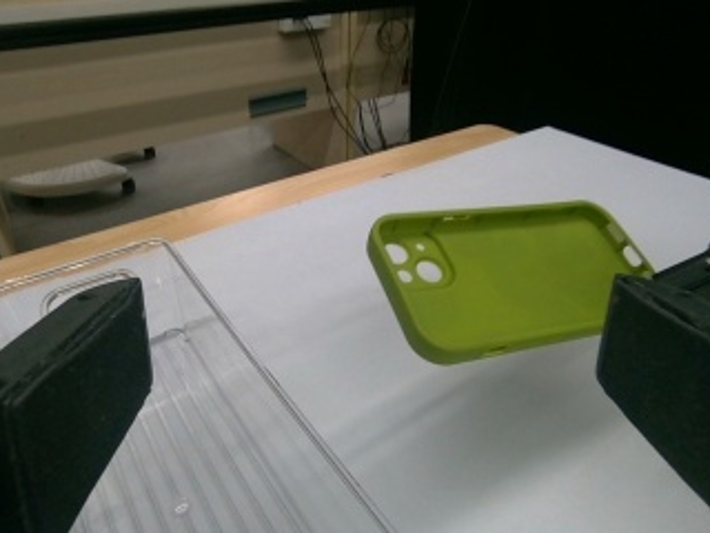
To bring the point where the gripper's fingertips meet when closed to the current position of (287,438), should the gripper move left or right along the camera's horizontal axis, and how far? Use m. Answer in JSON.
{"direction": "left", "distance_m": 0.039}

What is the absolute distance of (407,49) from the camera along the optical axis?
1745 millimetres

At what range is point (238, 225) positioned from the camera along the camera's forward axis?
0.449 metres

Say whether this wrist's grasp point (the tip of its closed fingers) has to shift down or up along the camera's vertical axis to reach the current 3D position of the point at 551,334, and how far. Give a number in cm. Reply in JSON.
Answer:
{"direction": "down", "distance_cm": 2.3}

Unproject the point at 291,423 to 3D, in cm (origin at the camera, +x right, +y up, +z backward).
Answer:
(-3.6, -8.9, -27.2)

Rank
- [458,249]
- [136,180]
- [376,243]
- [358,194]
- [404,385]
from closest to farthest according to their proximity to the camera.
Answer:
1. [376,243]
2. [458,249]
3. [404,385]
4. [358,194]
5. [136,180]

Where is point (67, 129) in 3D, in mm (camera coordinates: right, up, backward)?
(-773, 367, -1239)

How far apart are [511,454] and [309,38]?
1.513m

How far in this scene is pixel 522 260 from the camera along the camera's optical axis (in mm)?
253

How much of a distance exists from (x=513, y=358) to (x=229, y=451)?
18.6 cm

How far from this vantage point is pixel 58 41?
876mm

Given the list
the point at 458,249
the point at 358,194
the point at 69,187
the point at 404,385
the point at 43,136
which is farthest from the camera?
the point at 69,187

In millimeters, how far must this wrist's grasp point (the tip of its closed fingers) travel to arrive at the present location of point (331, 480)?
165

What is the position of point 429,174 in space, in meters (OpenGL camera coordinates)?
(0.082, 0.103, -0.547)

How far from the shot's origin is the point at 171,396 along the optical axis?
11.06 inches

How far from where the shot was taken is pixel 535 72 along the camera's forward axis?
1303mm

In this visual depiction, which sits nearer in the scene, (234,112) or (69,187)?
(234,112)

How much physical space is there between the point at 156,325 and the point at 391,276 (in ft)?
0.660

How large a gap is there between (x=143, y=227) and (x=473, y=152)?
39.4 cm

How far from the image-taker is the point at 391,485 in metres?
0.243

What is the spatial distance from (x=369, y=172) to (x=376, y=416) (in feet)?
1.242

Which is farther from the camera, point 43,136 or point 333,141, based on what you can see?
point 333,141

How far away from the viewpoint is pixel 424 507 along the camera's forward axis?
9.23 inches

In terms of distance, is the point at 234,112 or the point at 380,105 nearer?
the point at 234,112

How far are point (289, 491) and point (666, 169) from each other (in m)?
0.547

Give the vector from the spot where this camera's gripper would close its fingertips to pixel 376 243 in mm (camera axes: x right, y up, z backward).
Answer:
(7, 18, -108)

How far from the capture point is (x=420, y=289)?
22.2 cm
